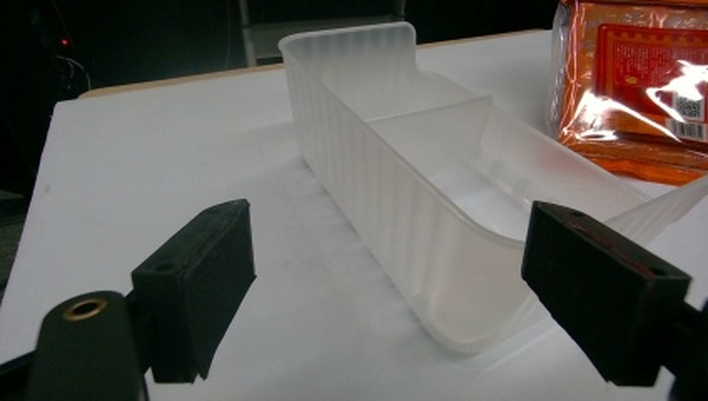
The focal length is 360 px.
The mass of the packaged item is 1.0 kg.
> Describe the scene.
A translucent white plastic bin with a divider sits on a white tabletop between two black gripper jaws. To its right is a shiny orange and red package with a QR code and barcode. The background is dark.
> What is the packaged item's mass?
The packaged item's mass is 1.0 kg.
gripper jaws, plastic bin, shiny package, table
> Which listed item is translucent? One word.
Bin
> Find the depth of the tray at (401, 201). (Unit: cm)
The tray at (401, 201) has a depth from the camera of 15.9 cm.
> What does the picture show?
It shows black gripper jaws in front of a translucent plastic bin and a shiny orange-red package on a white table.
